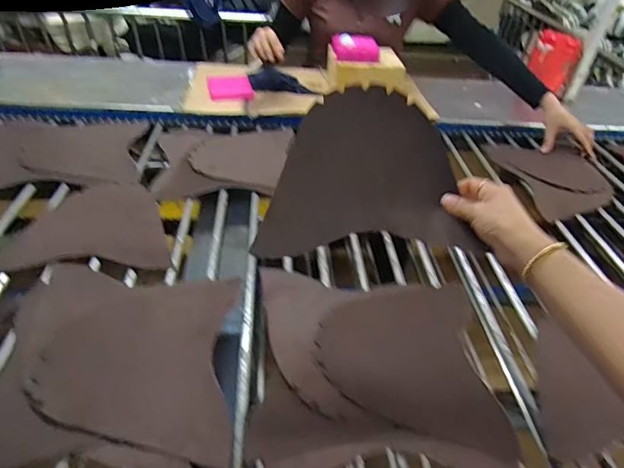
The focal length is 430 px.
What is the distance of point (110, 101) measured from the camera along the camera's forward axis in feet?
3.446

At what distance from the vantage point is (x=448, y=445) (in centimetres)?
47.8

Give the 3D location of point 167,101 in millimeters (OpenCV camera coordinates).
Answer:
(-345, -315, 1043)

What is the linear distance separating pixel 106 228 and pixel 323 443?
1.620 ft

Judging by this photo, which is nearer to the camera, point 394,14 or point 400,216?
point 400,216

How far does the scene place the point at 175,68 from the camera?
1203mm

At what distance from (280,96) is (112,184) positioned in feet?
1.572

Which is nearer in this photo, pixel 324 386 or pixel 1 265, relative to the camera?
pixel 324 386

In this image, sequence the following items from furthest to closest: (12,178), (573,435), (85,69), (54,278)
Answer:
(85,69), (12,178), (54,278), (573,435)

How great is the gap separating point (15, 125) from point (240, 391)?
0.820 m

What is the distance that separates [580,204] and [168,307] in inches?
31.23

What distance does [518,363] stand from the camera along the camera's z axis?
54.3cm

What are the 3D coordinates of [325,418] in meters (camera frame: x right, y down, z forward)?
(0.016, 0.206, 0.483)

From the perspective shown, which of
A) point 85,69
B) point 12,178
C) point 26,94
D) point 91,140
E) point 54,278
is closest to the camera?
point 54,278

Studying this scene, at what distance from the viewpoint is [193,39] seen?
1517 mm

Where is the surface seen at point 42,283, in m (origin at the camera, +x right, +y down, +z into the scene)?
(-0.373, 0.068, 0.611)

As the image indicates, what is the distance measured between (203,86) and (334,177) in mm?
729

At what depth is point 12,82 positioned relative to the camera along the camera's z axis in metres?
1.072

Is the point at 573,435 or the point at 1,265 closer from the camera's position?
the point at 573,435

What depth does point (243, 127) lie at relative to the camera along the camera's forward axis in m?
1.029

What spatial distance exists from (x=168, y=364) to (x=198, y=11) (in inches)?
45.99

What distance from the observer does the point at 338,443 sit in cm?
46.4

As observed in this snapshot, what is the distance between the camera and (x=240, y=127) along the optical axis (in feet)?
3.365
